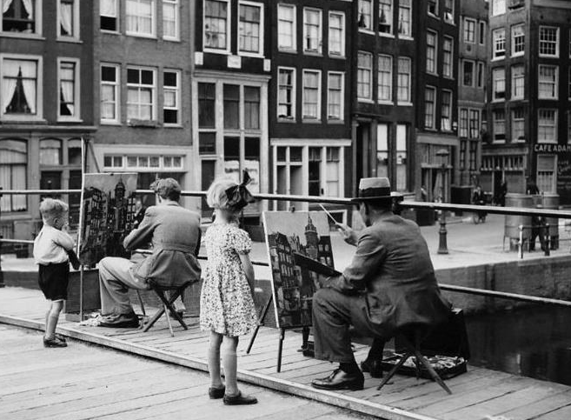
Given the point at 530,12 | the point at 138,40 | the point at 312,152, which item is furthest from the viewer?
the point at 530,12

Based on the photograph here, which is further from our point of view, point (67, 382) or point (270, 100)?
point (270, 100)

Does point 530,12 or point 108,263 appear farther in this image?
point 530,12

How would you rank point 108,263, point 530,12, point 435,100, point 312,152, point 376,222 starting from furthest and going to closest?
point 530,12, point 435,100, point 312,152, point 108,263, point 376,222

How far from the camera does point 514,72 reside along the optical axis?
55.2 meters

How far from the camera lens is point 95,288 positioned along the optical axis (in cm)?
833

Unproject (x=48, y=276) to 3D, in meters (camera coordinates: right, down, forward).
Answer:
(-2.06, 0.58, 7.44)

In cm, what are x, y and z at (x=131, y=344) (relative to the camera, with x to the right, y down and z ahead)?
(-124, 108, 689)

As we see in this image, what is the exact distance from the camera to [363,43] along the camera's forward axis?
125ft

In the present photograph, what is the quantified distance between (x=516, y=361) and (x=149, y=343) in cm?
1338

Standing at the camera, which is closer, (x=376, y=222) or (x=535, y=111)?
(x=376, y=222)

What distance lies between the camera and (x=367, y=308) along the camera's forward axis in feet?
17.4

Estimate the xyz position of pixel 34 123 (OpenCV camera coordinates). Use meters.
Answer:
(-8.03, -2.78, 27.38)

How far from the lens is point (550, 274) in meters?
23.3

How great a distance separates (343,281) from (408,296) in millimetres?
414

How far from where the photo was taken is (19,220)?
1042 inches

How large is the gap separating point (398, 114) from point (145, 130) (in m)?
14.1

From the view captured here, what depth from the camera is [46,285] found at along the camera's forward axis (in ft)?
24.4

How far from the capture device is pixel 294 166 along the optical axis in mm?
35528

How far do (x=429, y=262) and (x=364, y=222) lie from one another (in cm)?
47

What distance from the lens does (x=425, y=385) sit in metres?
5.54

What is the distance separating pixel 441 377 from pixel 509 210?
1172mm

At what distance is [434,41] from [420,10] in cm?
233
